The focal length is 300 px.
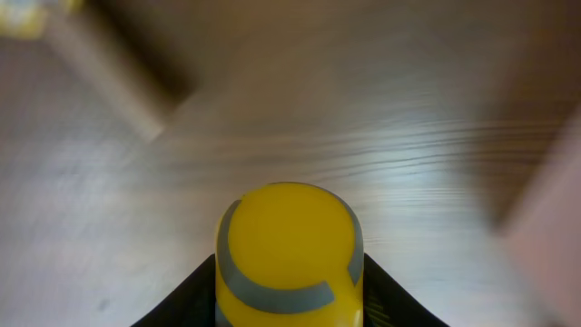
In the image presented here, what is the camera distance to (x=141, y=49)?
0.123m

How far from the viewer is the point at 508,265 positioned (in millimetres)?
255

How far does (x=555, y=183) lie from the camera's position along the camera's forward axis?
194 mm

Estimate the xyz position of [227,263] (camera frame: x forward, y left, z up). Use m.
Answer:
(0.077, 0.017, -0.026)

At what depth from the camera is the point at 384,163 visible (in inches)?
6.78

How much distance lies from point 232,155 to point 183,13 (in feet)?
0.235

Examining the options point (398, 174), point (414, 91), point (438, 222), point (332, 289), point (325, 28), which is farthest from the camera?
point (438, 222)

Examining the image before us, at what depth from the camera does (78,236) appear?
19.0 cm

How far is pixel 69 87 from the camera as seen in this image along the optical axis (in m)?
0.131

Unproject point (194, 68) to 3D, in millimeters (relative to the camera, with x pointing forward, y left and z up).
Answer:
(130, 43, 42)

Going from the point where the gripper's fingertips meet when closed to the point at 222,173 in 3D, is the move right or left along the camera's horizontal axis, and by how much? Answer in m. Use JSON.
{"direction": "left", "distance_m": 0.038}

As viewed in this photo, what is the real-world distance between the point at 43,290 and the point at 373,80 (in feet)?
0.915

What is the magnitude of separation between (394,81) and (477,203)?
0.119m

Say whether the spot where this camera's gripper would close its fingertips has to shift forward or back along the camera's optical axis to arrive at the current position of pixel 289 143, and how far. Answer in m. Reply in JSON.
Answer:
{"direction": "forward", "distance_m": 0.063}

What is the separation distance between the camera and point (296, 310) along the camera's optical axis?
0.070 meters

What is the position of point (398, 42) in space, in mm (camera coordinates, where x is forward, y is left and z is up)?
(129, -47, 54)

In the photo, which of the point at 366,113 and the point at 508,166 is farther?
the point at 508,166

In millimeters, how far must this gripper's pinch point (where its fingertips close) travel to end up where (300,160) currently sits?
80

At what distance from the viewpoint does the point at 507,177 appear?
18.7 centimetres

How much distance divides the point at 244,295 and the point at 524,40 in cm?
15.9

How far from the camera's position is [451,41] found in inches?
5.16

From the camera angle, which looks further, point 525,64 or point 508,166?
point 508,166

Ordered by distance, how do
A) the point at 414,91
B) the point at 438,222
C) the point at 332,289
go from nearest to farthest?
1. the point at 332,289
2. the point at 414,91
3. the point at 438,222

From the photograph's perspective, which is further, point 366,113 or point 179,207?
point 179,207

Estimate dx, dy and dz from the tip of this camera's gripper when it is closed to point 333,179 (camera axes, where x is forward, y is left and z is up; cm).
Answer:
(8.1, -2.6, 2.5)

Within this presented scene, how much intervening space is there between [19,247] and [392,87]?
0.823 feet
